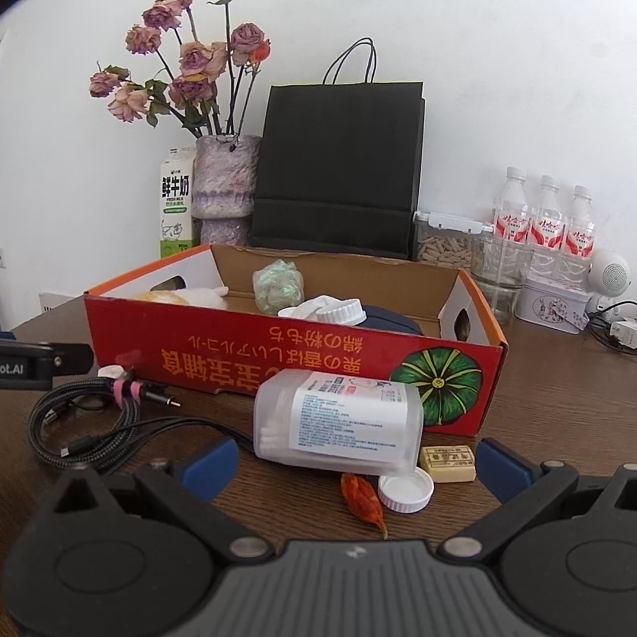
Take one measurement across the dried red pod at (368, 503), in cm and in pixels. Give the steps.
True size ≈ 1.6 cm
Edge pixels: (350, 513), (379, 498)
Size in the image = √((379 − 350)² + (513 − 498)²) = 33 px
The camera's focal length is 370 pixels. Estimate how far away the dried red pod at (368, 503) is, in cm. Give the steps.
Distance from the camera = focal length × true size ÷ size in the image = 370 × 1.6 ÷ 33 = 17.9 cm
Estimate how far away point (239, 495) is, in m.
0.180
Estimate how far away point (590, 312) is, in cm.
53.6
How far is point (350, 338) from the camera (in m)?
0.220
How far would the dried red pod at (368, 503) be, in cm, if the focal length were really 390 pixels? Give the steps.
Distance from the camera = focal length × true size ÷ size in the image = 390 × 1.6 ÷ 33 = 18.9 cm
